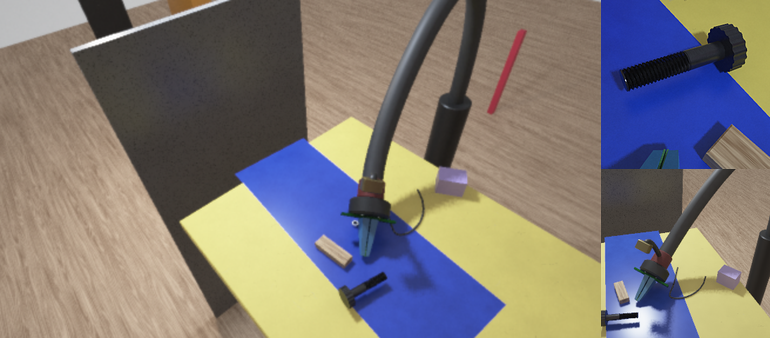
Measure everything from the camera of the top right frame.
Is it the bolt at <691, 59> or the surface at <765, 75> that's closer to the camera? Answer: The bolt at <691, 59>.
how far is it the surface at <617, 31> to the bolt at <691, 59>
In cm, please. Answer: 8.0 cm.
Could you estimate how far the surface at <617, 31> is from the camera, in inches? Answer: 8.0 in.
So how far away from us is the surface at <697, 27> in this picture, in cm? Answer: 22.0 cm.
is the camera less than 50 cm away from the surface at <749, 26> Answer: Yes.
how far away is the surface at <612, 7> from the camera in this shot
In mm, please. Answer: 219 mm.
